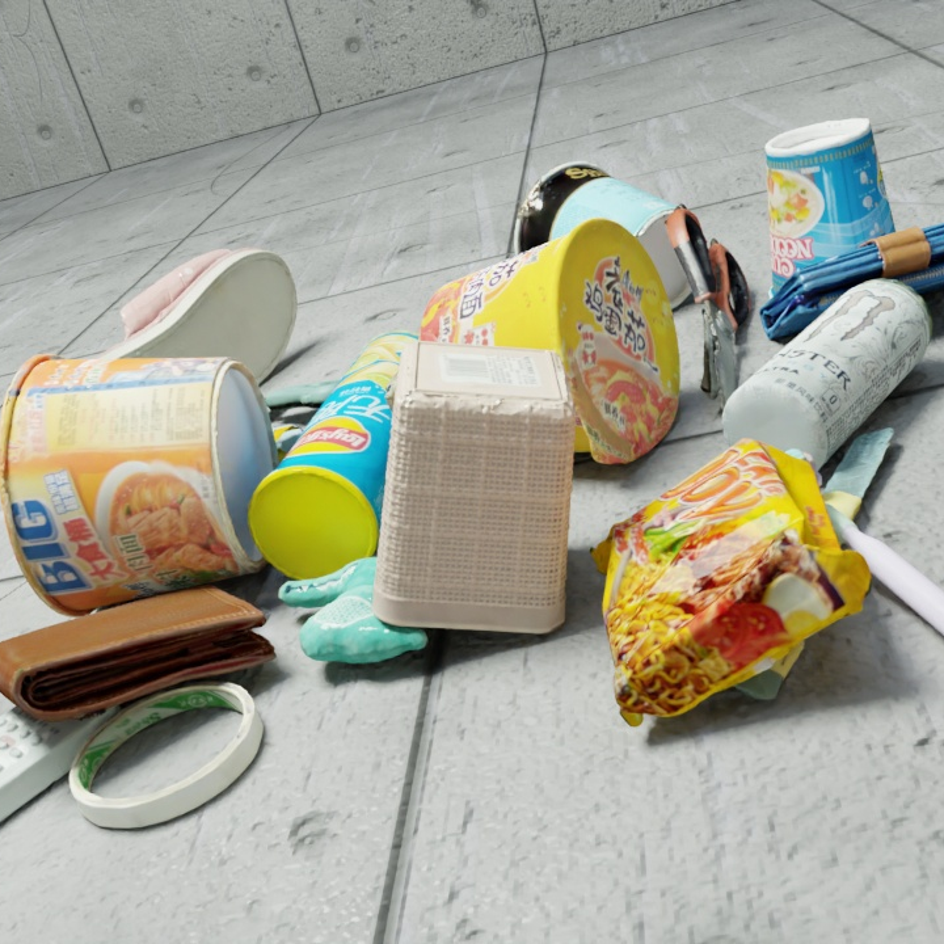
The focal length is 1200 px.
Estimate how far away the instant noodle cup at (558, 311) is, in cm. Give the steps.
Endpoints: (447, 283), (663, 439)
Actual size ~ 15.7 cm
Apparent size = sqrt((663 - 447)**2 + (439 - 283)**2) = 266 px
Distance from the camera = focal length * actual size / apparent size = 1200 * 15.7 / 266 = 70.8 cm
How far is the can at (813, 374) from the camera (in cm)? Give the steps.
Endpoints: (888, 279), (728, 443)
Actual size ~ 12.4 cm
Apparent size = sqrt((888 - 728)**2 + (443 - 279)**2) = 229 px
Distance from the camera = focal length * actual size / apparent size = 1200 * 12.4 / 229 = 65.0 cm
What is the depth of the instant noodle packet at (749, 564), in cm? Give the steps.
Endpoints: (615, 698), (862, 556)
Actual size ~ 11.9 cm
Apparent size = sqrt((862 - 615)**2 + (698 - 556)**2) = 285 px
Distance from the camera = focal length * actual size / apparent size = 1200 * 11.9 / 285 = 50.1 cm
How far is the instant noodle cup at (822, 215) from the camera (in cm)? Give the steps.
Endpoints: (866, 119), (774, 292)
Actual size ~ 13.5 cm
Apparent size = sqrt((866 - 774)**2 + (292 - 119)**2) = 196 px
Distance from the camera = focal length * actual size / apparent size = 1200 * 13.5 / 196 = 82.7 cm
